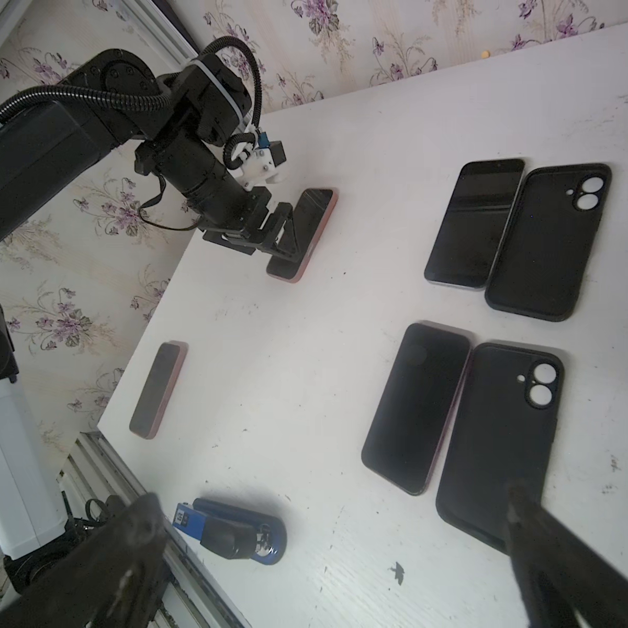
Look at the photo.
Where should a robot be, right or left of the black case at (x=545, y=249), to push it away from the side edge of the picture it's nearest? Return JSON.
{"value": "right"}
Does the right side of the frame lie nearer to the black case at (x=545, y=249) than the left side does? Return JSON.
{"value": "yes"}
